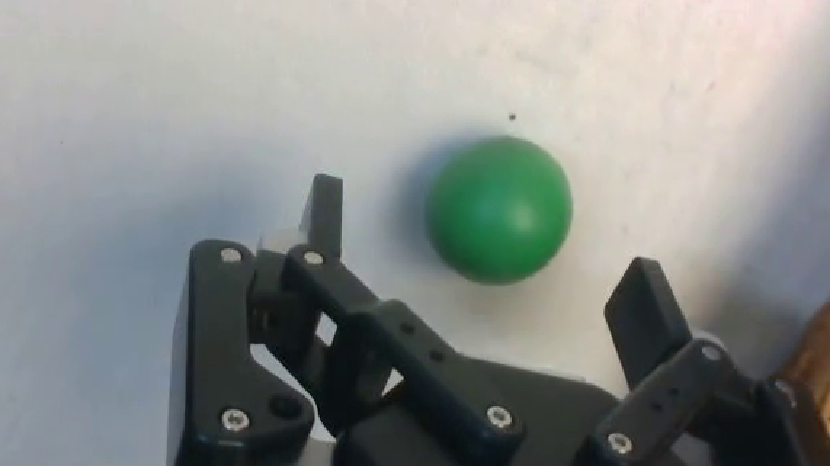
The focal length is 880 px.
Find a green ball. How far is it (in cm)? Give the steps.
Position in the image: (497, 203)
Endpoints: (447, 262), (551, 159)
Span in pixels = sqrt((551 - 447)^2 + (262 - 159)^2) = 146 px
Real span ≈ 4.2 cm
Distance = focal length * real span / span in pixels = 880 * 4.2 / 146 = 25.3 cm
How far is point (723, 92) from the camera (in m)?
0.271
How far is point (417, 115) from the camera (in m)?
0.277
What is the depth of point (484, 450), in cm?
14.0
